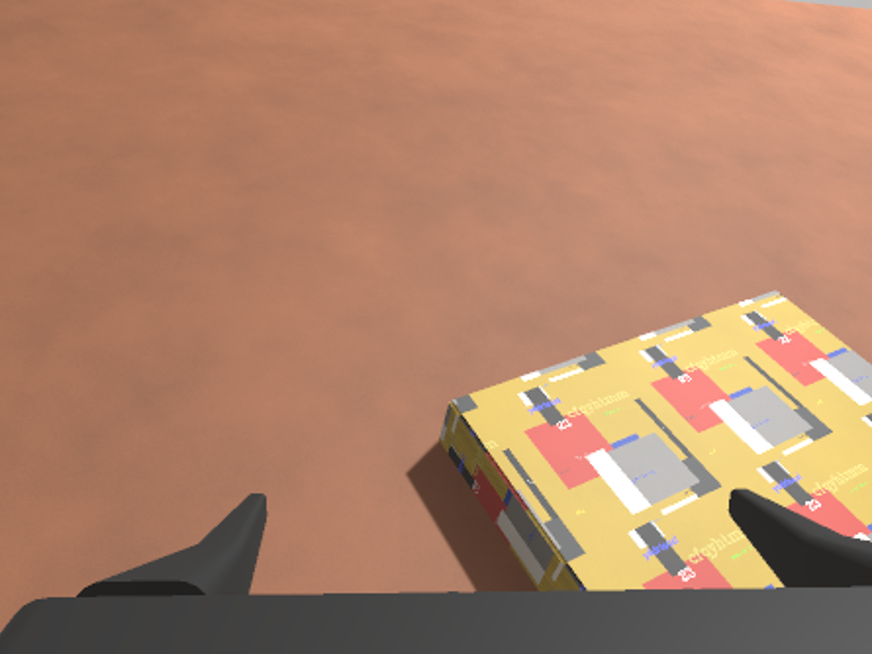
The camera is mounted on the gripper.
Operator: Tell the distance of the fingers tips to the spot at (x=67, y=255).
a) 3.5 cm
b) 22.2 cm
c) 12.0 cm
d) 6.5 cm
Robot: b)
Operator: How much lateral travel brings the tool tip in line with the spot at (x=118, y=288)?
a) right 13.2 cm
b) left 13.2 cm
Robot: b)
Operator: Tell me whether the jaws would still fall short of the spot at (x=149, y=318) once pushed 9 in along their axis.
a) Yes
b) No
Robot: b)
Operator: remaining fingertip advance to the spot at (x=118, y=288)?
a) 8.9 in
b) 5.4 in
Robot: b)
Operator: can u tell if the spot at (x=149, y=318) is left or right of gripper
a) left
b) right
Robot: a)
